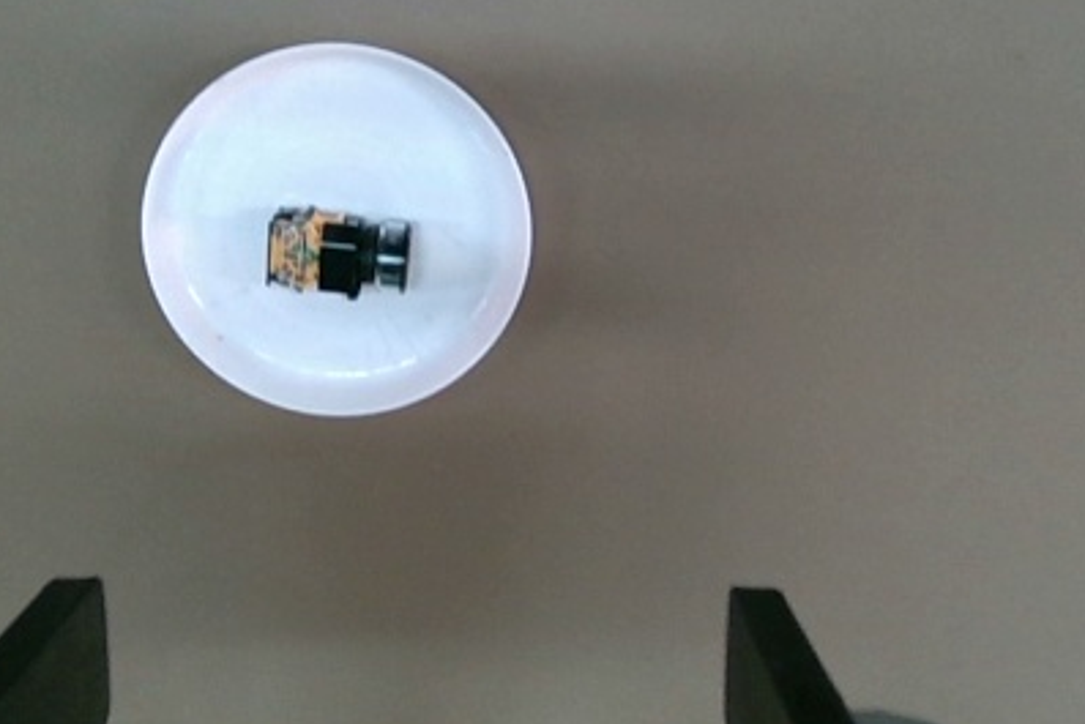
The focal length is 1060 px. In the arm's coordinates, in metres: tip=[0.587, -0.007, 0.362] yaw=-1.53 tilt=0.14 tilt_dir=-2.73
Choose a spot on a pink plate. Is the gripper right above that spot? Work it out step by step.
Pink plate: at (435, 157)
Going straight down, the gripper lands at: (427, 170)
Error right in the image ≈ 0.004 m
Error up in the image ≈ 0.007 m
Image right, in the arm's axes = (cos(yaw), sin(yaw)) = (cos(-1.53), sin(-1.53)) = (0.041, -0.999)
Image up, in the arm's axes = (-sin(yaw), cos(yaw)) = (0.999, 0.041)
Move = error right × image right + error up × image up = 0.004 × (0.041, -0.999) + 0.007 × (0.999, 0.041) = (0.007, -0.004) m
Target = tip + move = (0.587, -0.007) + (0.007, -0.004) = (0.594, -0.011) m
Distance to move = √(0.007² + (-0.004)²) = 0.008 m
Lined up (within 0.02 m)? 0.008 < 0.02, so yes
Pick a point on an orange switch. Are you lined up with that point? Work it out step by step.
Orange switch: at (332, 252)
Going straight down, the gripper lands at: (427, 170)
Error right in the image ≈ -0.045 m
Error up in the image ≈ -0.032 m
Image right, in the arm's axes = (cos(yaw), sin(yaw)) = (cos(-1.53), sin(-1.53)) = (0.041, -0.999)
Image up, in the arm's axes = (-sin(yaw), cos(yaw)) = (0.999, 0.041)
Move = error right × image right + error up × image up = -0.045 × (0.041, -0.999) + (-0.032) × (0.999, 0.041) = (-0.034, 0.044) m
Target = tip + move = (0.587, -0.007) + (-0.034, 0.044) = (0.553, 0.037) m
Distance to move = √((-0.034)² + 0.044²) = 0.056 m
Lined up (within 0.02 m)? 0.056 ≥ 0.02, so no
